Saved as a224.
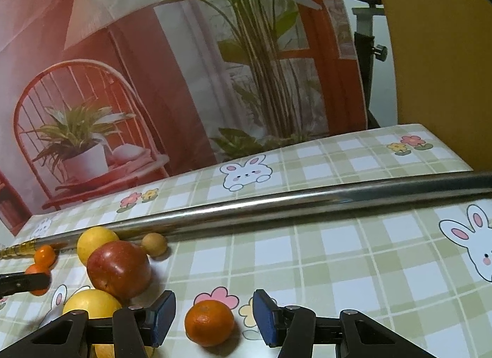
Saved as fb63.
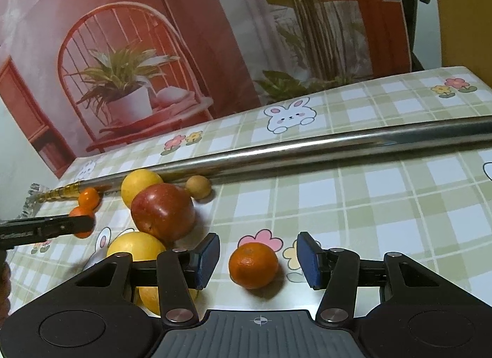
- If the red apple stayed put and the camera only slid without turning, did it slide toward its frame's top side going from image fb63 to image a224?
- yes
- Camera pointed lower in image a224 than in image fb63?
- no
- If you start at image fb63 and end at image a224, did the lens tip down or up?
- up
